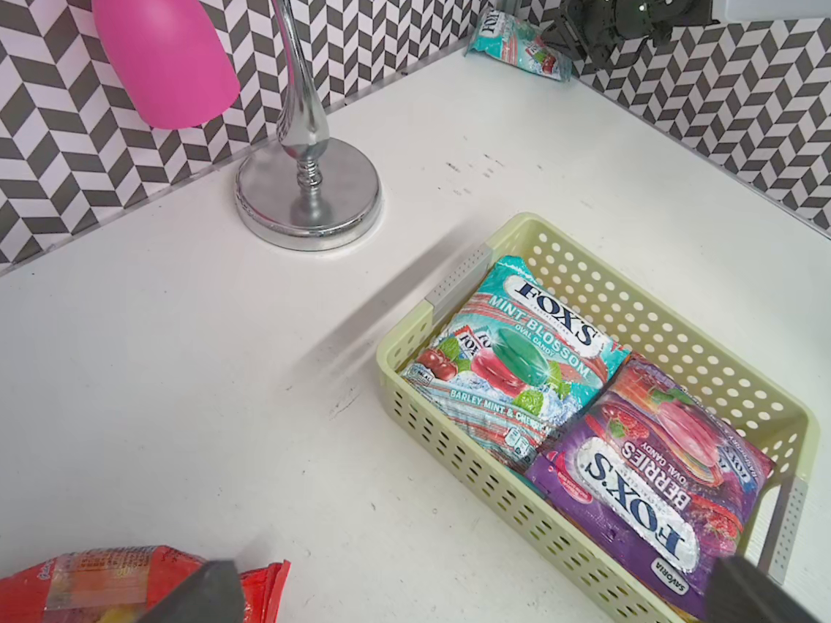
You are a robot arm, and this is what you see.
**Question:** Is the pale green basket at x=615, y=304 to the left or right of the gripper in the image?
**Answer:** Right.

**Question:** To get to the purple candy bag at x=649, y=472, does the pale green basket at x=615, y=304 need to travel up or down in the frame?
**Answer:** Down.

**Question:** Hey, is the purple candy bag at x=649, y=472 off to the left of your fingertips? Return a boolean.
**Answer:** False

